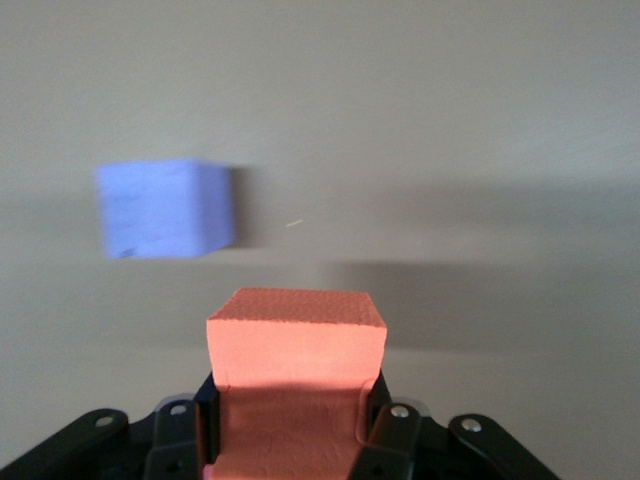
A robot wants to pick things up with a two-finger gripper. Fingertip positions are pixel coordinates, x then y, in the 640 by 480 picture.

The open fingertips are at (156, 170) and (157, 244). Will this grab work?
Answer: No

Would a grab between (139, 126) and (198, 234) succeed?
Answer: No

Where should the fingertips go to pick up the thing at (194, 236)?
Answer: [[170, 143], [183, 268]]

